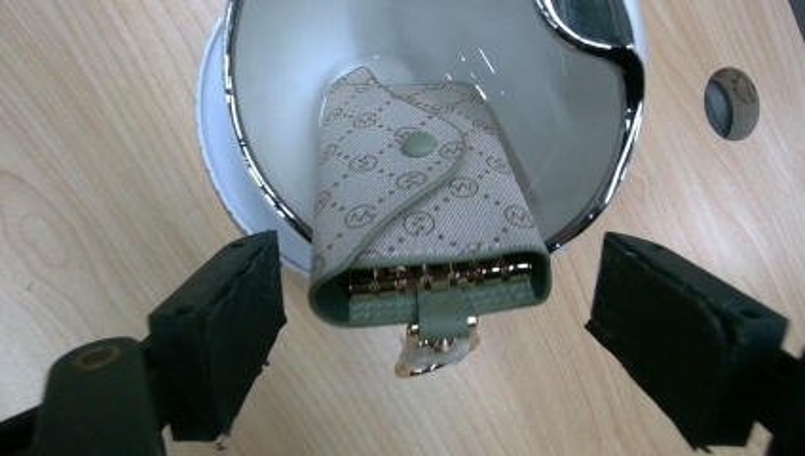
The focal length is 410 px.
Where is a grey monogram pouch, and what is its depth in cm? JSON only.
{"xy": [431, 253], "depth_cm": 10.3}
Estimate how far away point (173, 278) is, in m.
0.184
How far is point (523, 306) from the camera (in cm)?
10.9
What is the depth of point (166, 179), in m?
0.184
